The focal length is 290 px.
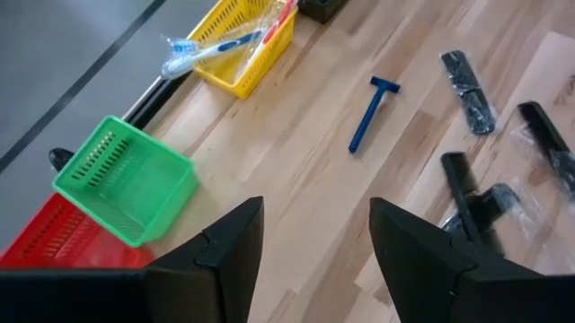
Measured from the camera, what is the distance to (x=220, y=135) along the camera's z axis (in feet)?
1.34

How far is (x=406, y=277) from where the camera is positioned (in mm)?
78

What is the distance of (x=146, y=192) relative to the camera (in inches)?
15.51

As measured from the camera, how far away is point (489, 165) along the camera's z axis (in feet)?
1.13

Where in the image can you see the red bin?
(54, 247)

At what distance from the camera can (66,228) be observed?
14.99 inches

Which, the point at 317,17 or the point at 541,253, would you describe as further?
the point at 317,17

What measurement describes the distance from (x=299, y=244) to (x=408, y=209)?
13.4cm

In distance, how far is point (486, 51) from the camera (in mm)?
395

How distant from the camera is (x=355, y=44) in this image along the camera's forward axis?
429 mm

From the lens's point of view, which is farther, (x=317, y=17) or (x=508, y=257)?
(x=317, y=17)

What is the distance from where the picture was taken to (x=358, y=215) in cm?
34.6

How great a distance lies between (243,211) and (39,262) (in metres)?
0.43

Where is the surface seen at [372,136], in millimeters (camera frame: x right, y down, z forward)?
(108, -35, 377)

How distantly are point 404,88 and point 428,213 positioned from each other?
0.561ft

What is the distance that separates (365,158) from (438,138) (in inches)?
3.75

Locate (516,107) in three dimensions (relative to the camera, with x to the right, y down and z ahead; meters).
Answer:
(0.286, -0.072, 0.363)

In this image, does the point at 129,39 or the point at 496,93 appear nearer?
the point at 496,93
